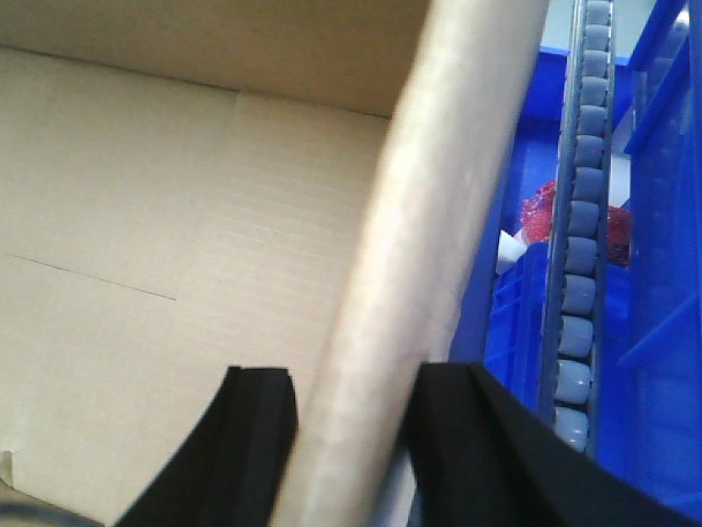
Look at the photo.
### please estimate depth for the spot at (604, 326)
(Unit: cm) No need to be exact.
Depth: 43 centimetres.

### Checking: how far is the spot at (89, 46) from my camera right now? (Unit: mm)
Roughly 338 millimetres.

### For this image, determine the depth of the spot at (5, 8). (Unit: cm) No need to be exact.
The spot at (5, 8) sits about 32 centimetres away.

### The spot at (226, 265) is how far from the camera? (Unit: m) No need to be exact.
The camera is 0.33 metres from the spot at (226, 265).

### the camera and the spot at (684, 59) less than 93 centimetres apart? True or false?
True

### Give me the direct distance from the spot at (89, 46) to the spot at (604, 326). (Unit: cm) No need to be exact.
I'd say 40 centimetres.

